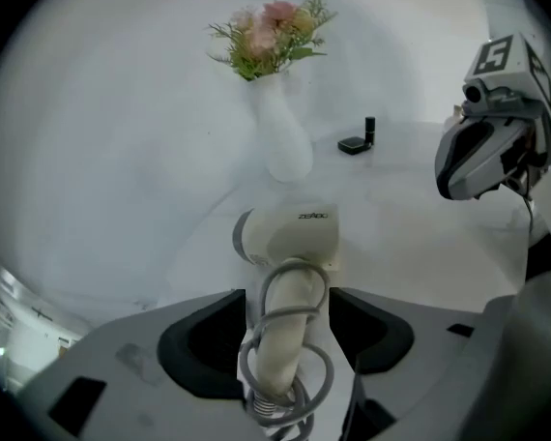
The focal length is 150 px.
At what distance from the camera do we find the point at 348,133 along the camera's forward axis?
1.264 ft

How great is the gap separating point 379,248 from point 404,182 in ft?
0.51

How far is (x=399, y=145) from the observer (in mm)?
281

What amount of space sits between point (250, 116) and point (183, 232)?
0.44m

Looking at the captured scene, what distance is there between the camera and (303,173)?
0.28 meters

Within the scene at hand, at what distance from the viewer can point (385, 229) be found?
0.17 metres

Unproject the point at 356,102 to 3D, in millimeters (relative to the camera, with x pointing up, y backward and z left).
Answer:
(377, -347, -249)

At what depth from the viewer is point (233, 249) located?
0.23m

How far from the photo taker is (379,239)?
0.16 metres

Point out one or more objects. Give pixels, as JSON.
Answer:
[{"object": "grey cord", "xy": [285, 401]}]

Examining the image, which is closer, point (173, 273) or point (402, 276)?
point (402, 276)

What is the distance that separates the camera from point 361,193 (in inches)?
8.70

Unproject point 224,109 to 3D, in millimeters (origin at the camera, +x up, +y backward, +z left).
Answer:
(267, -297, 127)

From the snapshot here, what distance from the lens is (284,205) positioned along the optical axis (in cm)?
26.1

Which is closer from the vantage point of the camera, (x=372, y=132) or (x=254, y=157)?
(x=372, y=132)

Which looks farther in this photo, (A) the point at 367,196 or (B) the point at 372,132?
(B) the point at 372,132

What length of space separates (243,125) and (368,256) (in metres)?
0.39

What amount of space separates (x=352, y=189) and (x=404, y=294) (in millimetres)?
183
